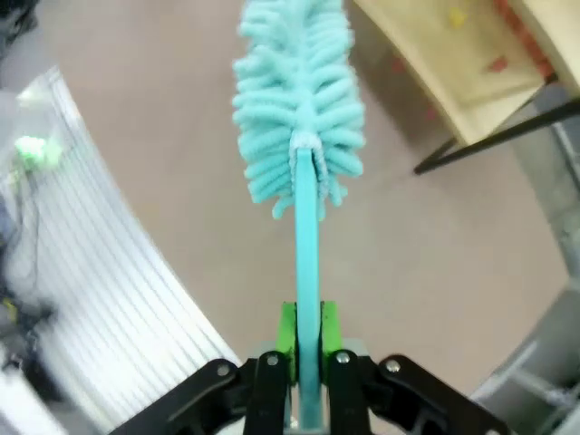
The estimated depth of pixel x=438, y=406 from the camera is 3 inches.
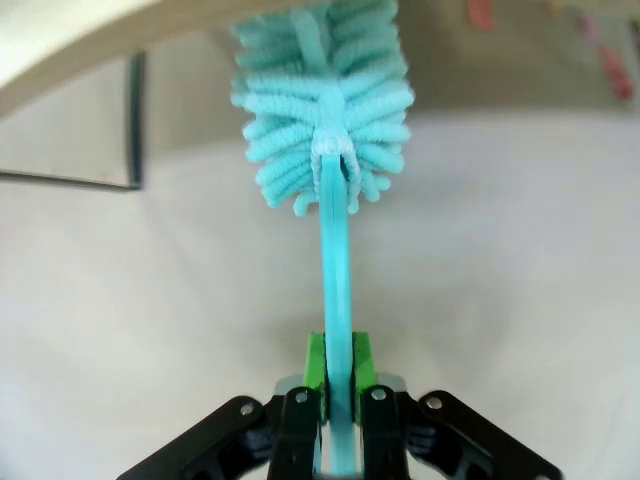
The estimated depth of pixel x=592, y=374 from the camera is 8 inches.
